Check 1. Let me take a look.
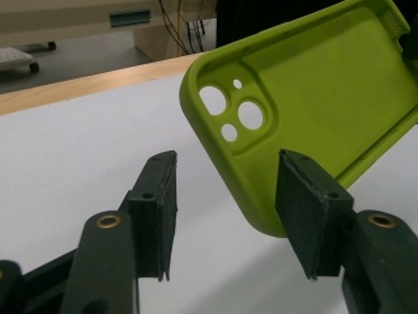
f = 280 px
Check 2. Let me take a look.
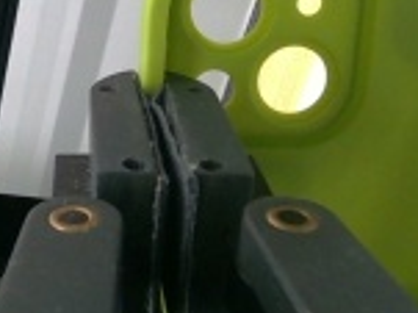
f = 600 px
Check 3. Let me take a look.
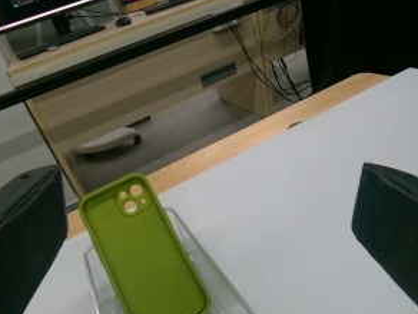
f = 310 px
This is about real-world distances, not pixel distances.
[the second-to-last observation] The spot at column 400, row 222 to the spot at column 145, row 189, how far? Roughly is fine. 2 in
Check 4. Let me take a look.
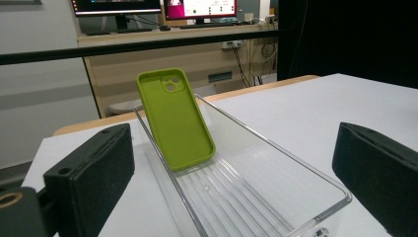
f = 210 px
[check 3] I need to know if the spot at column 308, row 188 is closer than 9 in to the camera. no
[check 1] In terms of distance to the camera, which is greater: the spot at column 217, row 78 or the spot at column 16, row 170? the spot at column 16, row 170
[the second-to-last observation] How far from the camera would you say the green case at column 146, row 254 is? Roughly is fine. 12 in
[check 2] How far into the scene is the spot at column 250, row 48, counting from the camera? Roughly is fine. 4 in
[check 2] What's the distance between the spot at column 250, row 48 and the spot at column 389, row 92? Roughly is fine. 1 in
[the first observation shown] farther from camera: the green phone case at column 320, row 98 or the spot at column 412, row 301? the green phone case at column 320, row 98
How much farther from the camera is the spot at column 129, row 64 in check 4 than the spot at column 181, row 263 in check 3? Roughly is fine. 42 in
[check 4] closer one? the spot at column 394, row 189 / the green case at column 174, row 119 the spot at column 394, row 189
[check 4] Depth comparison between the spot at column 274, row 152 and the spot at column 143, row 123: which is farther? the spot at column 143, row 123
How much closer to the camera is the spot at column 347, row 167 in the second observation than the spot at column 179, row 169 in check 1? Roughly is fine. 8 in
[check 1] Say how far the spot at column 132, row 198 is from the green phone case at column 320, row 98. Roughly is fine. 4 in
